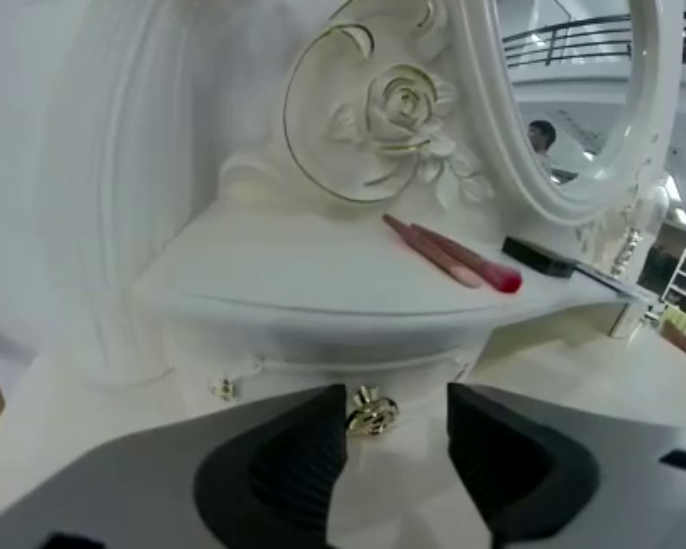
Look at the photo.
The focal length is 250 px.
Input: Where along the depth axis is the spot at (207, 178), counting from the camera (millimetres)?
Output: 171 millimetres
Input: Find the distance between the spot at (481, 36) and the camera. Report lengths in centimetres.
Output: 14.1 centimetres
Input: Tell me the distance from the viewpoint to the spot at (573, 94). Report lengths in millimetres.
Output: 1863 millimetres
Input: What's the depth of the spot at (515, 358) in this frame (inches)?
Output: 9.4 inches
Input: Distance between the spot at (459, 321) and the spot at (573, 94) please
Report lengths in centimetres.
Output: 385.4 centimetres
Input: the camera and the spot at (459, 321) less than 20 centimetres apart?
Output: yes
